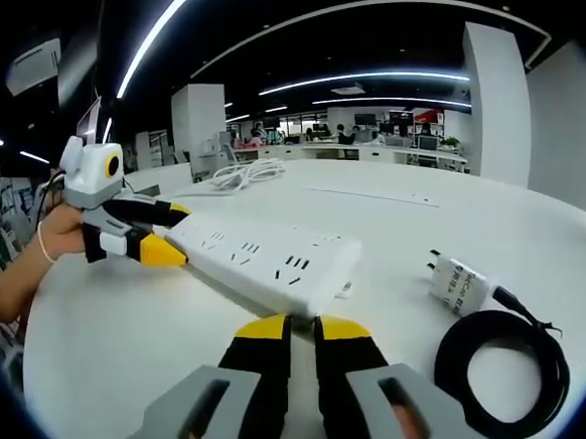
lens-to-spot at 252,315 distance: 14 centimeters
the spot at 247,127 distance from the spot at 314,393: 623 centimeters
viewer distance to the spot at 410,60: 284 centimeters
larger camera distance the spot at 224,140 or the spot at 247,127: the spot at 247,127
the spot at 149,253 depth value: 16 centimeters
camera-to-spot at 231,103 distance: 498 centimeters
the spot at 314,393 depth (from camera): 8 centimeters
